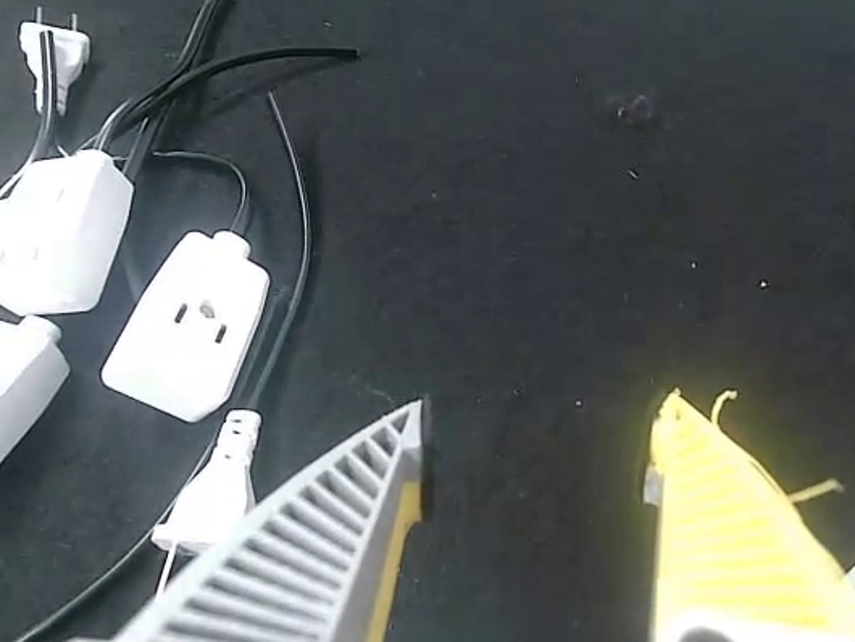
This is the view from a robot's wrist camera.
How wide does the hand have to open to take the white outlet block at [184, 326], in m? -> 0.032
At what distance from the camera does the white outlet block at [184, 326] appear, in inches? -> 7.9
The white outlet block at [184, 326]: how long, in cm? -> 5.7
